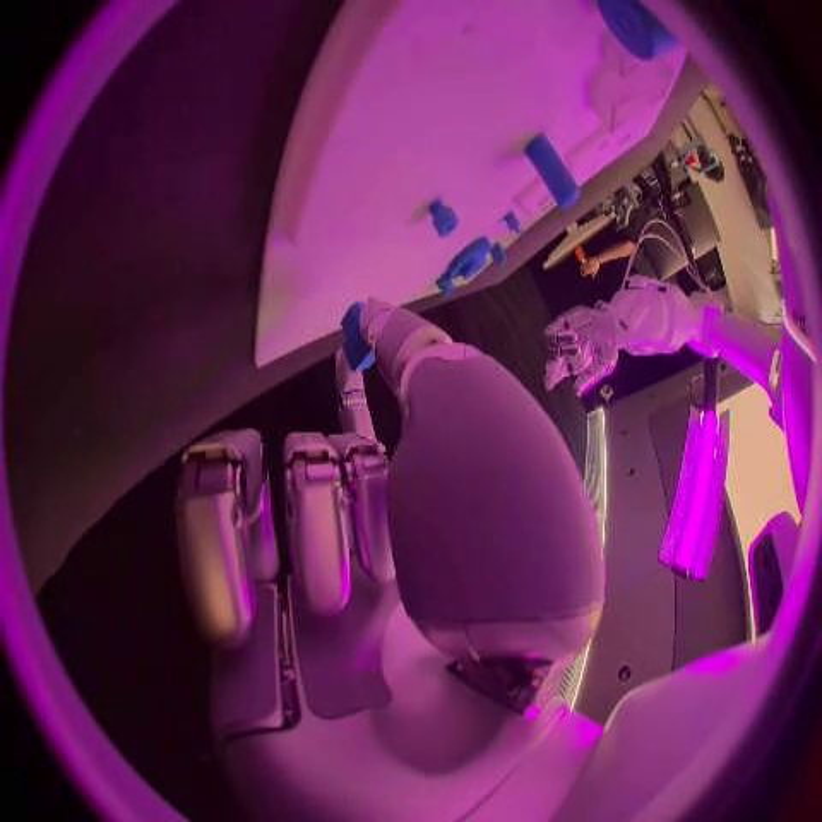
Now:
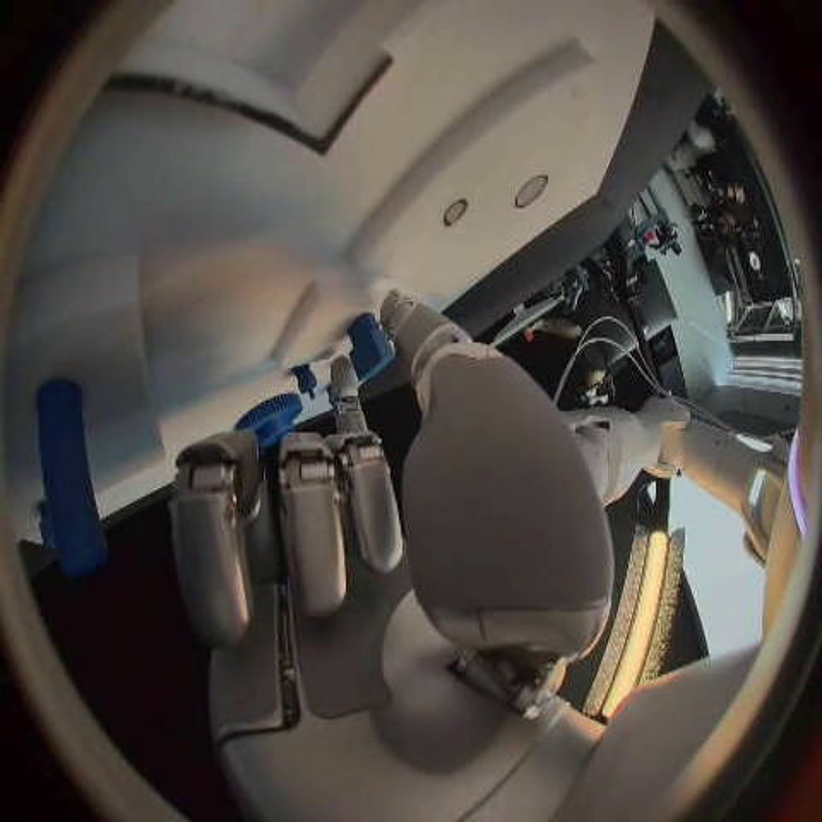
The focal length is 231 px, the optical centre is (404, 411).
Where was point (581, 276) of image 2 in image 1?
[631, 193]
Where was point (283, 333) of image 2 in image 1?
[531, 183]
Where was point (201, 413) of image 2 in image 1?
[473, 222]
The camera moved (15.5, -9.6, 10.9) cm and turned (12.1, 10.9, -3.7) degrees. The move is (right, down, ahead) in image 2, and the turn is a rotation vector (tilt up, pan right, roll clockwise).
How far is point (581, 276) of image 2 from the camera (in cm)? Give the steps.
In image 1: (631, 193)
Lens distortion: too large to triangulate
Depth by eye: about 85.7 cm
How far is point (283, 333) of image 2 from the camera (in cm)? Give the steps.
In image 1: (531, 183)
Lens distortion: too large to triangulate
Depth by eye: about 10.4 cm
